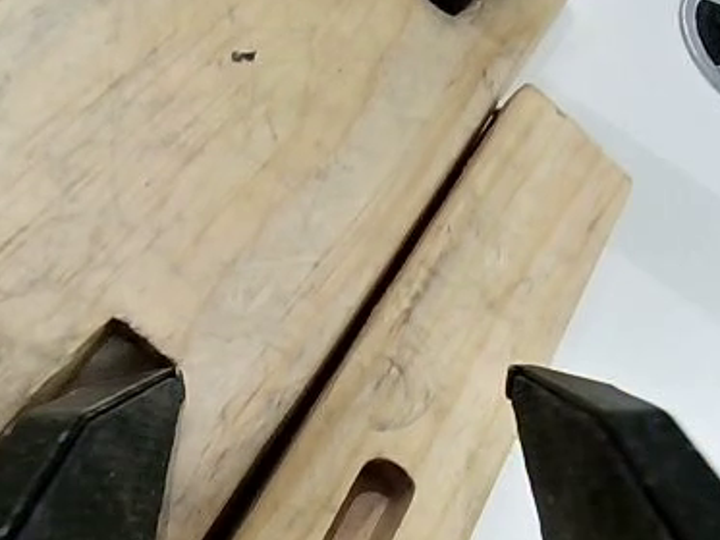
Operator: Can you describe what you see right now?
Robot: I see two pale wooden pieces side by side with a dark narrow gap between them, a white surface to the right, and black gripper fingers at the lower edges.
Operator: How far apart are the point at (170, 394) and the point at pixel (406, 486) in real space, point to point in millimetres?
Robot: 45mm.
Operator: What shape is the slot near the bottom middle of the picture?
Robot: The part in view is long and narrow with a rounded end.
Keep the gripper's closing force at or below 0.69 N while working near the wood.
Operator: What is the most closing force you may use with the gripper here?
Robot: I may use at most 0.69 N of closing force.
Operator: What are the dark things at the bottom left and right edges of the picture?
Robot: They look like the two black fingers of my gripper.
